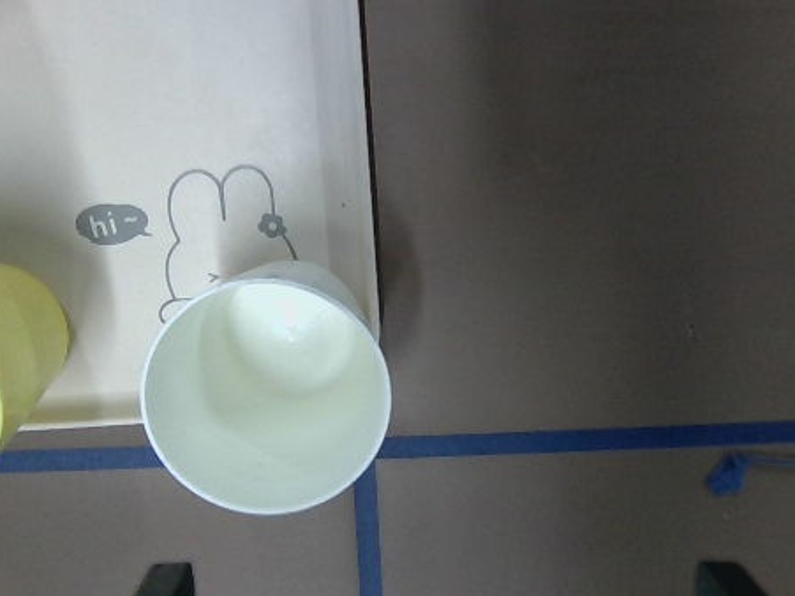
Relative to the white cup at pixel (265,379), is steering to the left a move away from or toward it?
toward
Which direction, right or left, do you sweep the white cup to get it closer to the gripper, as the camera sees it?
right
